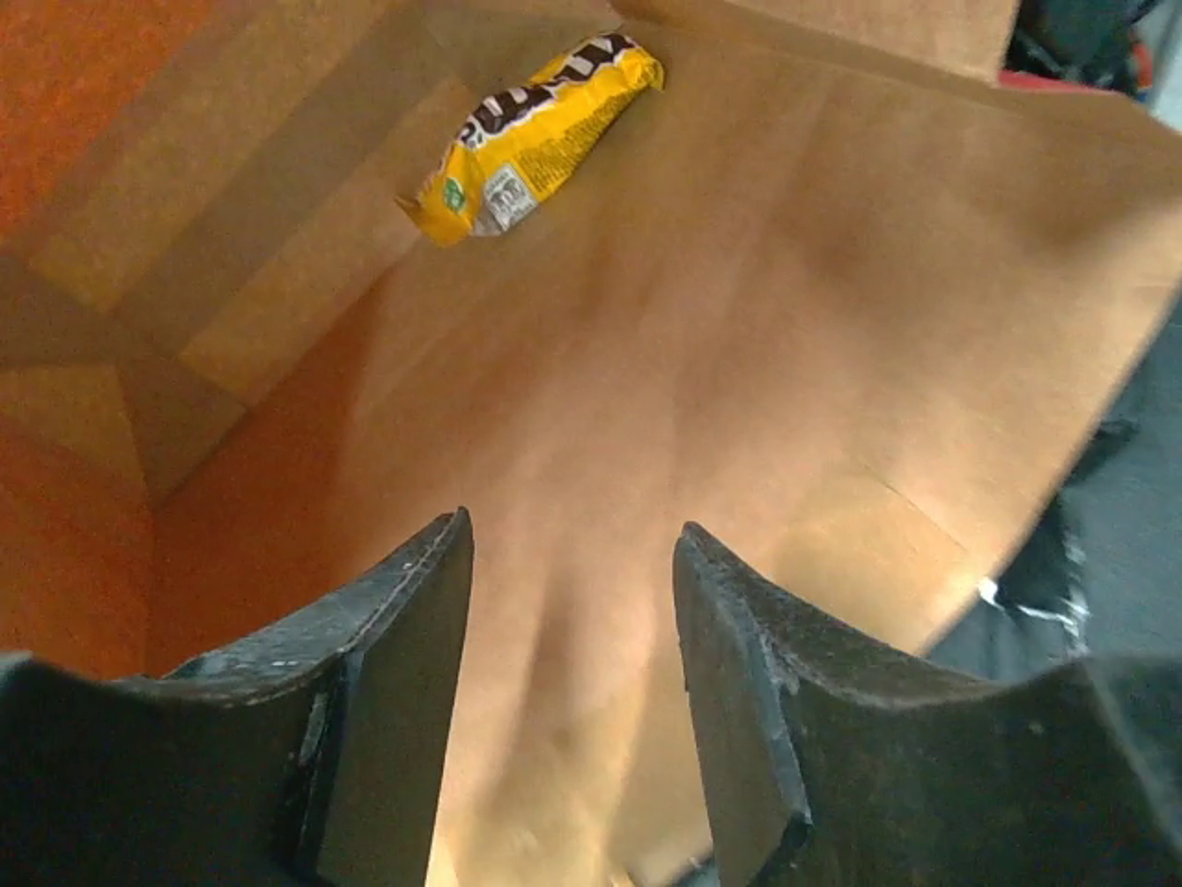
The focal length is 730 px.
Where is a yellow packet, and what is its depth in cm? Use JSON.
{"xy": [519, 146], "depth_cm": 27.2}
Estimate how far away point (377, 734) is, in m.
0.084
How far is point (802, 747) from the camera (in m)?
0.064
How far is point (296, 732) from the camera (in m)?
0.061
